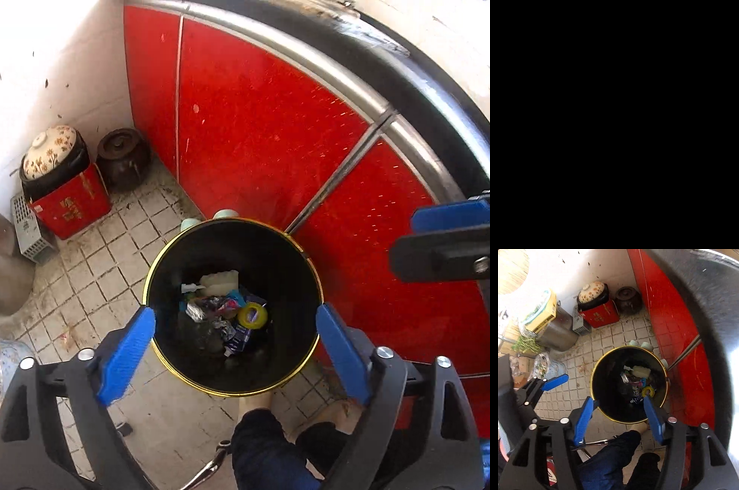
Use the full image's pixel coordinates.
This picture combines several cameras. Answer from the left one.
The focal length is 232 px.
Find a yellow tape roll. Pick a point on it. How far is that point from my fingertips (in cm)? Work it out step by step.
Where the fingertips would meet: pixel (232, 305), depth ~ 13.1 cm
Yellow tape roll: pixel (252, 315), depth ~ 46.7 cm
Ahead = object depth - fingertip depth = 46.7 - 13.1 = 33.6 cm
Right of the fingertips ~ 4.1 cm
Down from the fingertips ~ 11.1 cm
Distance = sqrt(ahead**2 + right**2 + down**2) = sqrt(33.6**2 + 4.1**2 + 11.1**2) = 35.6 cm
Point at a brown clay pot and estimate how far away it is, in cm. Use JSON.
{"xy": [123, 157], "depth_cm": 69.5}
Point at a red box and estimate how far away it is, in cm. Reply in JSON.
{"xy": [73, 210], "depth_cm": 64.6}
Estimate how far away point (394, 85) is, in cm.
11.0
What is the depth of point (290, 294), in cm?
38.4
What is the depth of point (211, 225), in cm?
32.5
